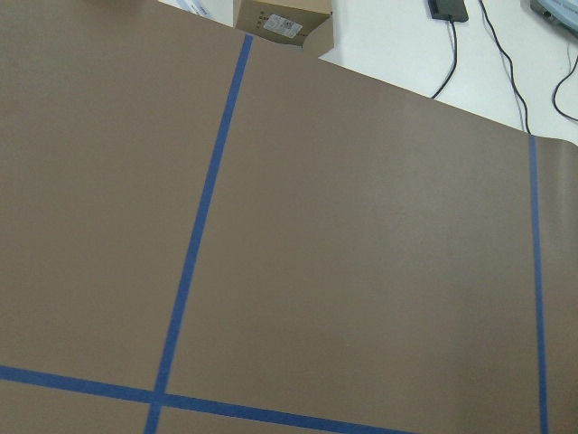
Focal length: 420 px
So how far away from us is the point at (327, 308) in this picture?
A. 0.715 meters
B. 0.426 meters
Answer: B.
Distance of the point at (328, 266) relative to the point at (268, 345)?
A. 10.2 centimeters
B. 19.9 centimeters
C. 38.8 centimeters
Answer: A.
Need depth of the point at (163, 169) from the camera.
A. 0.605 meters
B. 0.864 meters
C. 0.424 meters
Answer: C.
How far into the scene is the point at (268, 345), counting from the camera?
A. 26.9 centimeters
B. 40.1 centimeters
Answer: B.
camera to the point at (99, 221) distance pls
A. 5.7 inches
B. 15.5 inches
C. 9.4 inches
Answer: B.
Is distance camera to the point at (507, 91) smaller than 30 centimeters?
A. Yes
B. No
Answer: B.
